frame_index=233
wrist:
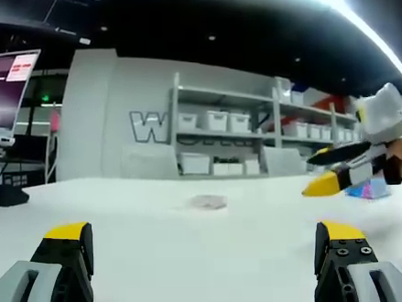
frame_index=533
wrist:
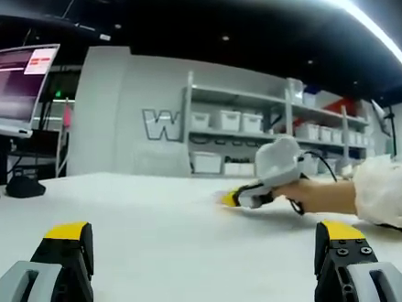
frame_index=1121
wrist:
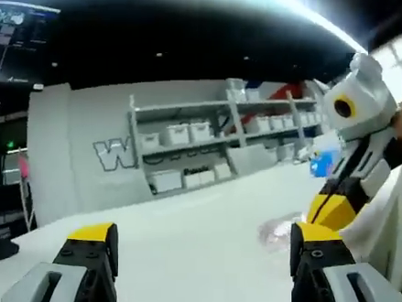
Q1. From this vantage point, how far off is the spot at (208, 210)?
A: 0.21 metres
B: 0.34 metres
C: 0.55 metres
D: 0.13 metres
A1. C

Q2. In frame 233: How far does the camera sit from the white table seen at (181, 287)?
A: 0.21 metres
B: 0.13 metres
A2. B

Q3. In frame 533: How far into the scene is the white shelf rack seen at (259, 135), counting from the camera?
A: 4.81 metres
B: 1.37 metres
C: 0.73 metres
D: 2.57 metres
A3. D

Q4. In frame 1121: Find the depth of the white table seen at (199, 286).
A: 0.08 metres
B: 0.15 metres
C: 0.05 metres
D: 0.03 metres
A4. B

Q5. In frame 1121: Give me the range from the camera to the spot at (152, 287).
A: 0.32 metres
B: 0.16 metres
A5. B

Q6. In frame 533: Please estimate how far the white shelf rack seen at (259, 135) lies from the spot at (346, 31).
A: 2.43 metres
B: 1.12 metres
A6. A

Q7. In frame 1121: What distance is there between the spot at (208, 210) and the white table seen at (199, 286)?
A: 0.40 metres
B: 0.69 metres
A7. A

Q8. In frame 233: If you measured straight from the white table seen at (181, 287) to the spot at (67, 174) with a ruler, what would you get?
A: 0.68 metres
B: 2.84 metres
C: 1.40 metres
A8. B

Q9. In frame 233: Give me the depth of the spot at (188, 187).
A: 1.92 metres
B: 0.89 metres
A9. B

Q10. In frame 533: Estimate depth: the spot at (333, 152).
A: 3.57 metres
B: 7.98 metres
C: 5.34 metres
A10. A

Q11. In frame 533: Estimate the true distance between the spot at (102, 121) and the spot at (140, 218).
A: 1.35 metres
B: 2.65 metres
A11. B

